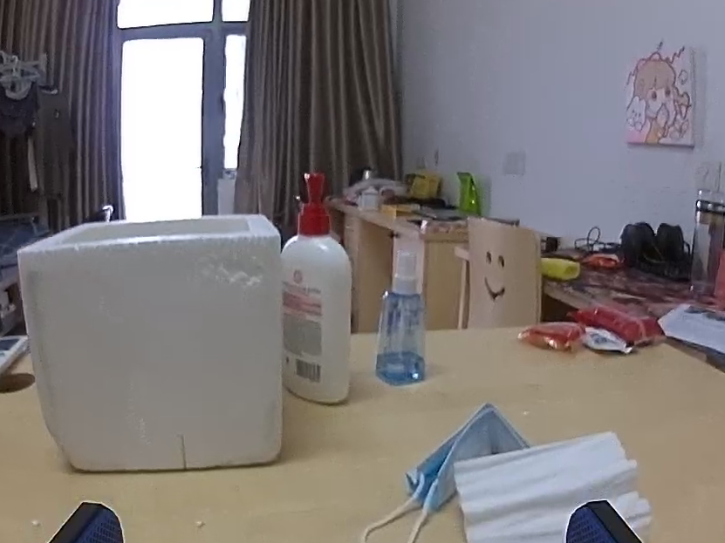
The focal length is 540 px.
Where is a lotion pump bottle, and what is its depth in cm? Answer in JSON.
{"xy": [315, 318], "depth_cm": 44.6}
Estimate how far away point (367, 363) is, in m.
0.57
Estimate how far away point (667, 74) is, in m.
1.19
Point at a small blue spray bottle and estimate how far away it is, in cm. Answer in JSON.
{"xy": [400, 322], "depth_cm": 50.6}
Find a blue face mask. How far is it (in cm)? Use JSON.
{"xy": [470, 451], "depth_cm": 33.5}
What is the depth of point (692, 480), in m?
0.34
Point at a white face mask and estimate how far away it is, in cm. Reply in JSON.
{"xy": [544, 498], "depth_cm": 28.1}
